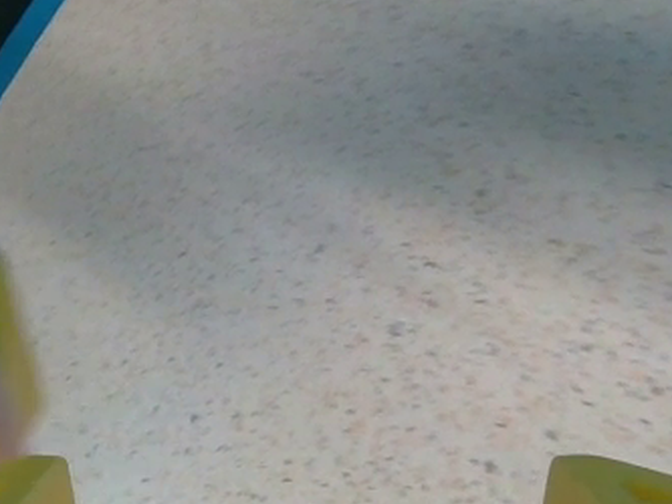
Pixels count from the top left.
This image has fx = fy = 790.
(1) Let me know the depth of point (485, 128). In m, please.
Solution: approximately 0.368 m
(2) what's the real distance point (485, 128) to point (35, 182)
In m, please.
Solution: approximately 0.349 m
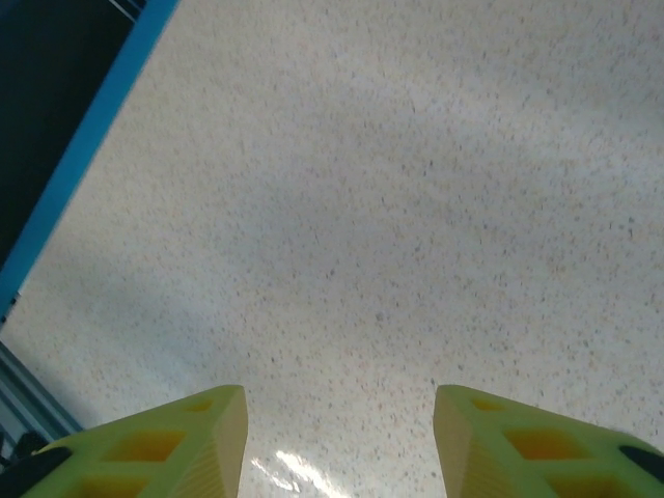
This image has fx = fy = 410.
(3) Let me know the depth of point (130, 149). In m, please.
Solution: approximately 0.536 m
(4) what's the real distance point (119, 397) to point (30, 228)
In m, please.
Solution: approximately 0.311 m
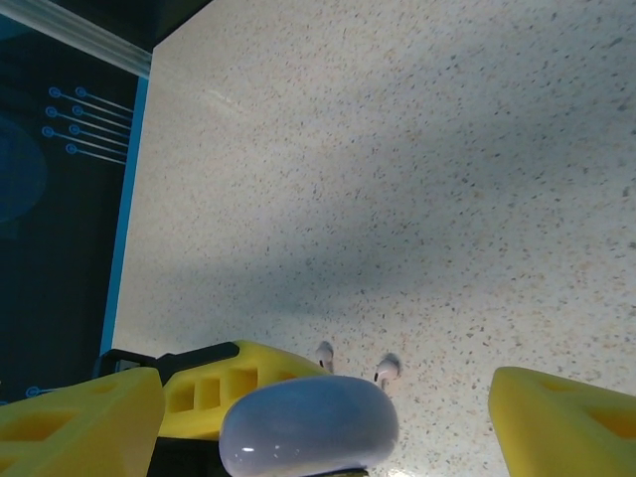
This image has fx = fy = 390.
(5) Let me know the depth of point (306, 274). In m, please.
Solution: approximately 0.387 m
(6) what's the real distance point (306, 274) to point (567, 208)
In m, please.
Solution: approximately 0.229 m
